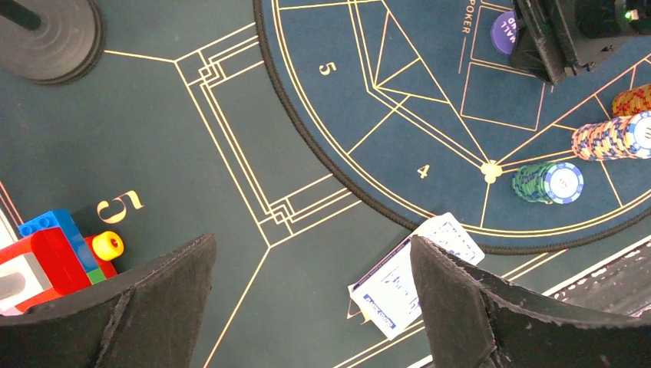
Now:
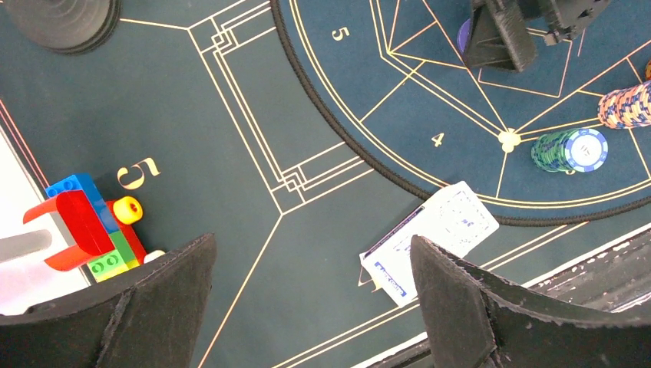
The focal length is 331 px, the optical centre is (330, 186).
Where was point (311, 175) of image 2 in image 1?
[299, 208]
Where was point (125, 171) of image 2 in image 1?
[106, 204]
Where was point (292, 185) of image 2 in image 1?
[279, 217]
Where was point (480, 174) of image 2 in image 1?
[465, 204]
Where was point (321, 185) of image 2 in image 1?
[309, 217]
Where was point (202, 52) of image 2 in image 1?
[188, 85]
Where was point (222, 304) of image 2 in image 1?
[206, 342]
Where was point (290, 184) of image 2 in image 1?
[278, 216]
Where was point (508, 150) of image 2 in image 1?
[490, 181]
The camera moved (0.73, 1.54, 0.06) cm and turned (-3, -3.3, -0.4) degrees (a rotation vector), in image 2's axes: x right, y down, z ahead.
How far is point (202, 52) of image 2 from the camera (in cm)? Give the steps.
Same point in image 1: (188, 85)
Lens distortion: small
With the camera's turn undone = (188, 85) rotated by (3, 3.3, 0.4) degrees = (209, 67)
Shift in y = 67 - 52 = 15 px
Pixels from centre = 67 - 186 = -119 px
Depth = (focal length * move down - pixels from centre * move ahead) / shift = (331 * 1.54 - (-119) * 0.06) / 15 = (509.74 - (-7.14)) / 15 = 516.88 / 15 = 34.5 cm
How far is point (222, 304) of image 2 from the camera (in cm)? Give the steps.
Same point in image 1: (206, 342)
Lens distortion: small
With the camera's turn undone = (206, 342) rotated by (3, 3.3, 0.4) degrees = (229, 318)
Shift in y = 318 - 304 = 14 px
Pixels from centre = 318 - 186 = 132 px
Depth = (focal length * move down - pixels from centre * move ahead) / shift = (331 * 1.54 - 132 * 0.06) / 14 = (509.74 - 7.92) / 14 = 501.82 / 14 = 35.8 cm
